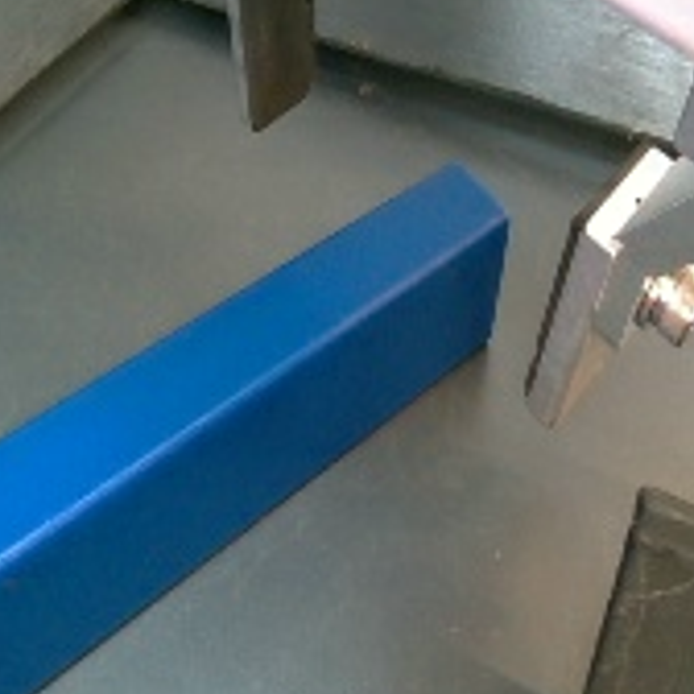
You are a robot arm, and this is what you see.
the surface at 642,547 z-depth - 4.0 inches
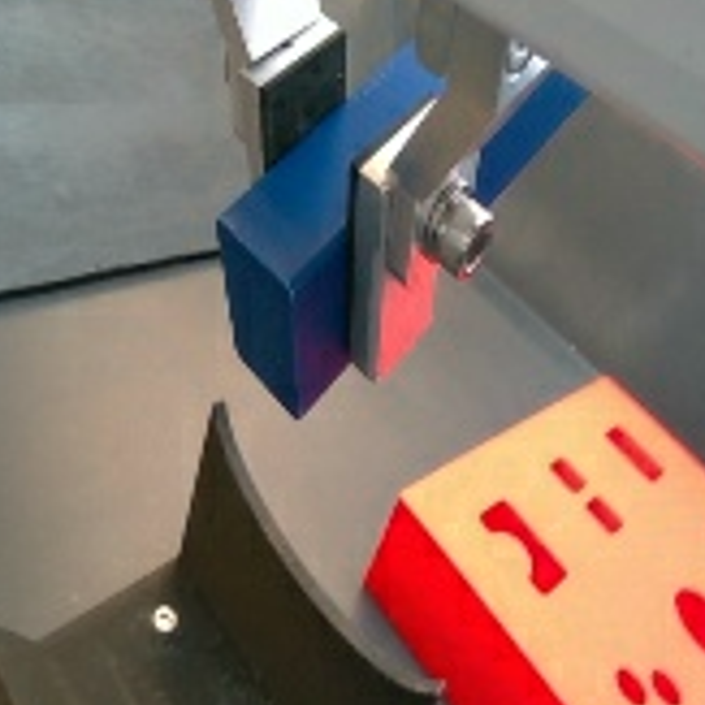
the surface at 304,542 z-depth - 13.6 inches
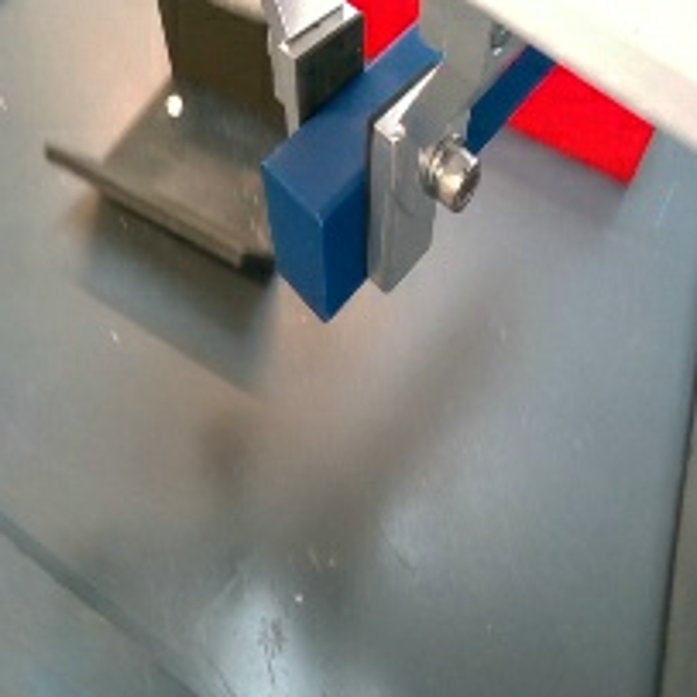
the surface at 279,630 z-depth - 8.4 inches
